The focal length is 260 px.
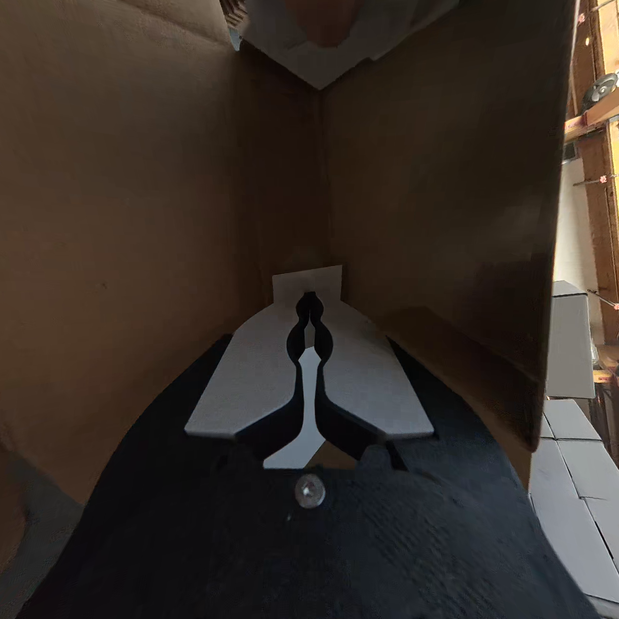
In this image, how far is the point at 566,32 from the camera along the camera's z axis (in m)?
0.068

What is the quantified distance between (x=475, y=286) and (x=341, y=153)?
4.01 inches

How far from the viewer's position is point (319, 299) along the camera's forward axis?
11.7 centimetres

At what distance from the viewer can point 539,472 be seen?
0.377m

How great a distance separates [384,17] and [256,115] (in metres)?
0.060

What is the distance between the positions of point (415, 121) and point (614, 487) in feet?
1.676

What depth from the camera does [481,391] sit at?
0.097m

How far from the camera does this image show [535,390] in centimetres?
8.5

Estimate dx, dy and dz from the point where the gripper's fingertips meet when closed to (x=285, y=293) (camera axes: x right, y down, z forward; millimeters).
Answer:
(-13, -1, -8)

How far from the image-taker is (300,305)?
0.378 ft

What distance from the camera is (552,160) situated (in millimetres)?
77

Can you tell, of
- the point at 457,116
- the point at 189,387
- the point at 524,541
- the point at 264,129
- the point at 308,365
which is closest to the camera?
the point at 524,541

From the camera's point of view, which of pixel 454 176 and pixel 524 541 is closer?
pixel 524 541

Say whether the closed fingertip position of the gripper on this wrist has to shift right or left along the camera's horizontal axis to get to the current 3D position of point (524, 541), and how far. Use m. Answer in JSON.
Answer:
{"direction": "right", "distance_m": 0.038}

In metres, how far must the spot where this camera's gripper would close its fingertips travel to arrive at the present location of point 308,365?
0.116

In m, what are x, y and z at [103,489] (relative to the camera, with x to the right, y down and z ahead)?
(-0.043, 0.037, 0.054)

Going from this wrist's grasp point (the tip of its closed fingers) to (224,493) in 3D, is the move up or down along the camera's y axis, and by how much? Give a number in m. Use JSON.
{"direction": "down", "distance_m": 0.043}

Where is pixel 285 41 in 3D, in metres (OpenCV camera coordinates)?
(-0.009, -0.104, 0.101)

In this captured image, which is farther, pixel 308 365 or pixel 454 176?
pixel 308 365

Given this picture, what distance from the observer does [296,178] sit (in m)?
0.139

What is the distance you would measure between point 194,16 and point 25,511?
0.189 meters

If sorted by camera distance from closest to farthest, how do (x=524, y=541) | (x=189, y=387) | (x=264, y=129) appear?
(x=524, y=541)
(x=189, y=387)
(x=264, y=129)

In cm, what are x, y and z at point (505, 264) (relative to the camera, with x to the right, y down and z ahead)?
(7.1, -1.6, 9.3)

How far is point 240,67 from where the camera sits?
112mm

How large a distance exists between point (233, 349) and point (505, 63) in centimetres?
12.8

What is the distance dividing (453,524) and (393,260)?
0.370 ft

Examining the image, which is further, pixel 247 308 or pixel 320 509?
pixel 247 308
